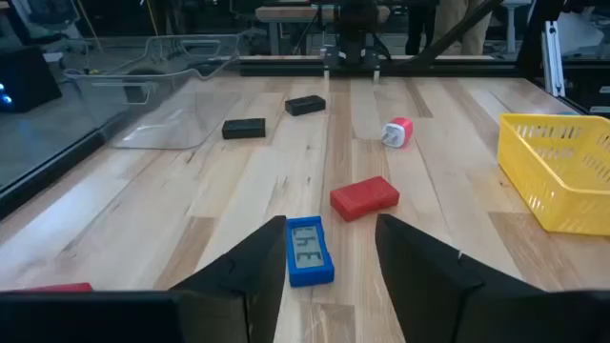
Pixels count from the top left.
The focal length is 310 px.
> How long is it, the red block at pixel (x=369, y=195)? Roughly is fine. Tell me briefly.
It measures roughly 64 millimetres.
